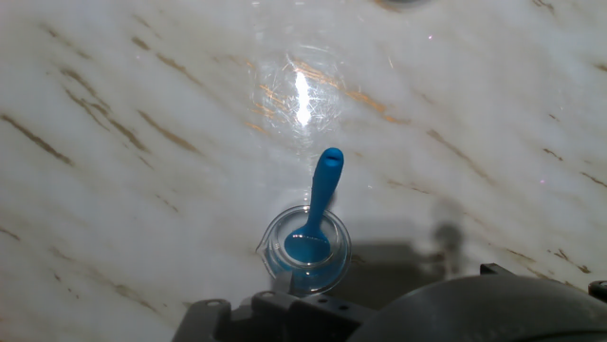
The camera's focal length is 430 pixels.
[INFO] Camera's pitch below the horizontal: 89°
